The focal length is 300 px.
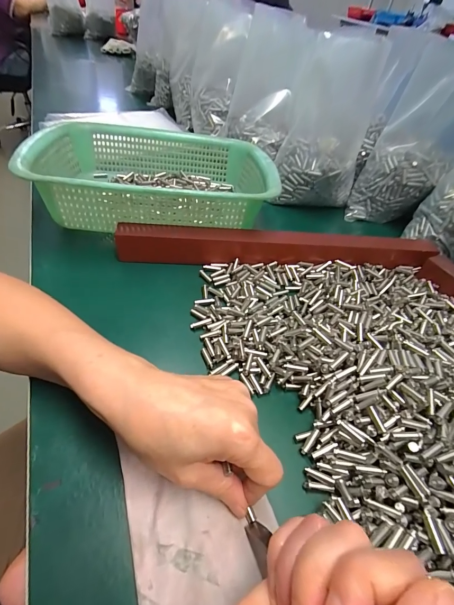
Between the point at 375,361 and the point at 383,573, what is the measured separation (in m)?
0.168

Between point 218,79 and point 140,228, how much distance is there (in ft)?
1.424

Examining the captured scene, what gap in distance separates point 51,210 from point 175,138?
0.782 feet

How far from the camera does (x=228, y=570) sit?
0.173 meters

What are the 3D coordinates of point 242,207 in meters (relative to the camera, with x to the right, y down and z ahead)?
(0.018, -0.111, 0.346)

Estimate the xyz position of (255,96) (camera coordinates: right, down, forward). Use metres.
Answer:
(0.049, -0.348, 0.501)

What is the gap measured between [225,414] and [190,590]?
10.0 centimetres

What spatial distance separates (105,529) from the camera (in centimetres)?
18.3

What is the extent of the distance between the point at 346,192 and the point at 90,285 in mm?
414

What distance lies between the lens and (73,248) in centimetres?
35.9

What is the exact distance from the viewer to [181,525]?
0.186 meters

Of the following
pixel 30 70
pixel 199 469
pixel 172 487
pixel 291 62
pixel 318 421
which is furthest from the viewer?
pixel 30 70

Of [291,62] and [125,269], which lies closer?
[125,269]

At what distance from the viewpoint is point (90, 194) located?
12.26 inches

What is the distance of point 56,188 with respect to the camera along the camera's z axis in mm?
303

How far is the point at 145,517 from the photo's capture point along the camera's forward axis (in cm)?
19.0

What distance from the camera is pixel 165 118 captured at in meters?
0.663

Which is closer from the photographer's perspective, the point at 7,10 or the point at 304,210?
the point at 304,210

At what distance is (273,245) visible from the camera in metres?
0.356

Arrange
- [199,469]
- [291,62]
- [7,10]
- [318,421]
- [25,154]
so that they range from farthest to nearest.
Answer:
1. [7,10]
2. [291,62]
3. [25,154]
4. [318,421]
5. [199,469]

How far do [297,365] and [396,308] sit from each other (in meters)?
0.146

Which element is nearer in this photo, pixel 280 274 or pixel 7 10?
pixel 280 274

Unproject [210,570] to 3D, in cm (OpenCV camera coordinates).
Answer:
(-1.0, 15.5, 17.1)
